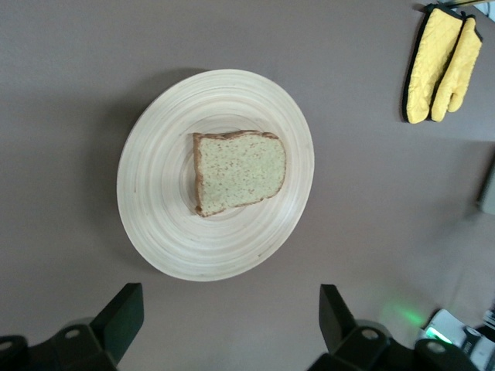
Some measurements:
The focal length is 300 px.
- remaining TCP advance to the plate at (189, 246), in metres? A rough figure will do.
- 0.26 metres
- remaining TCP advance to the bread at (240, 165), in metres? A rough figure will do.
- 0.27 metres
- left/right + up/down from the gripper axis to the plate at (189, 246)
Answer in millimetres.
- left: 77 millimetres, down: 45 millimetres
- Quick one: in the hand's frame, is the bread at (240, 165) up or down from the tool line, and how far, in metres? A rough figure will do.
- up: 0.07 metres
